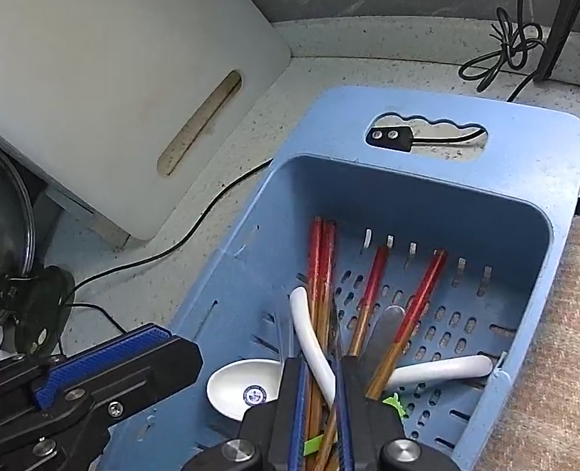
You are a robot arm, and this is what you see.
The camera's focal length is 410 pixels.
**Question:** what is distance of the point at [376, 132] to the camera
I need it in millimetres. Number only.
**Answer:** 237

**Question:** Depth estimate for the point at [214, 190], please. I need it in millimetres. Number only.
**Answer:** 409

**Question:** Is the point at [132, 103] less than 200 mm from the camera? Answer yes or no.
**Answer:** no

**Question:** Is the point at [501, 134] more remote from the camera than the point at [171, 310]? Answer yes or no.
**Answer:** no

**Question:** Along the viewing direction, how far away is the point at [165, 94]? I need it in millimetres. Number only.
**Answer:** 383

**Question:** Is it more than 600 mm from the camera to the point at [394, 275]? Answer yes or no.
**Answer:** no

